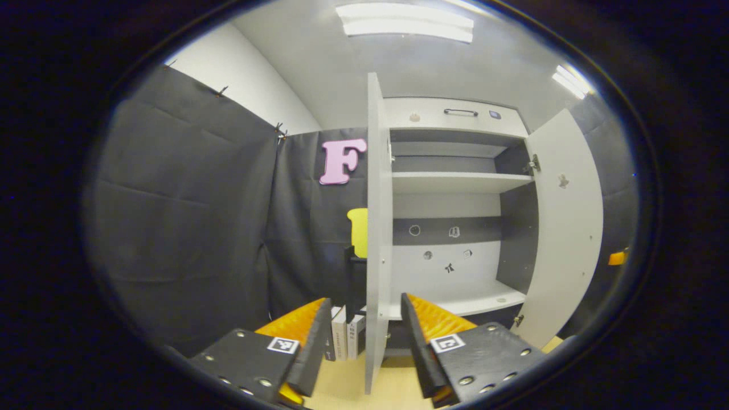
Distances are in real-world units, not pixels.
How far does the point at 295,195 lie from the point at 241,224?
0.328 metres

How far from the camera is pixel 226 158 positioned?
0.669m

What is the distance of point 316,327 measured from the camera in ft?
0.292

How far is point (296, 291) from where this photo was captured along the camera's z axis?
77.5 centimetres

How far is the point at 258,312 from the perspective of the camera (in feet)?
2.380

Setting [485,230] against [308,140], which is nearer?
[485,230]

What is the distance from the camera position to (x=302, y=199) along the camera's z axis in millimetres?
806

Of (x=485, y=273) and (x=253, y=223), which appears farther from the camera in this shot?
(x=253, y=223)

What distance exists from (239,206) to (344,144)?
61.7 cm

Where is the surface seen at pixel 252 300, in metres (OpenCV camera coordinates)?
(-0.595, 0.559, 0.712)

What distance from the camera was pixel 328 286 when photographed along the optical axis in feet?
2.428

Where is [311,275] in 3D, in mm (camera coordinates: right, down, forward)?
(-245, 357, 769)

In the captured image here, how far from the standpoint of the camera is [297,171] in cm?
83.0

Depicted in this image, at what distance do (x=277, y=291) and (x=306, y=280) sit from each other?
8.35 inches

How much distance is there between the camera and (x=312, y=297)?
759 mm

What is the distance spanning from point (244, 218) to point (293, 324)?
2.844ft

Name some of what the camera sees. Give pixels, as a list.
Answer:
- white shoe cabinet [455, 182]
